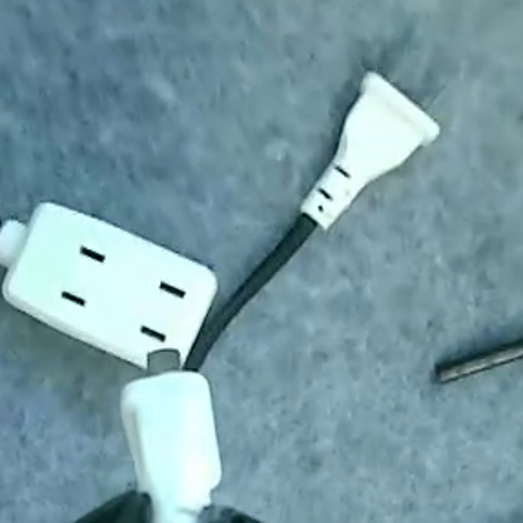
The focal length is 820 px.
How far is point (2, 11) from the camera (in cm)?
22.1
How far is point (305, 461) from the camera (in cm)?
22.7
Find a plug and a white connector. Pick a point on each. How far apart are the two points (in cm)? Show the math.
Plug: pixel (106, 287), depth ≈ 20.8 cm
White connector: pixel (387, 126), depth ≈ 21.1 cm
Gap across the image ≈ 8.3 cm
Depth gap = 21.1 - 20.8 = 0.3 cm
Distance = √(gap across the image² + depth gap²) = √(8.3² + 0.3²) = 8.3 cm
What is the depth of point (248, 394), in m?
0.23
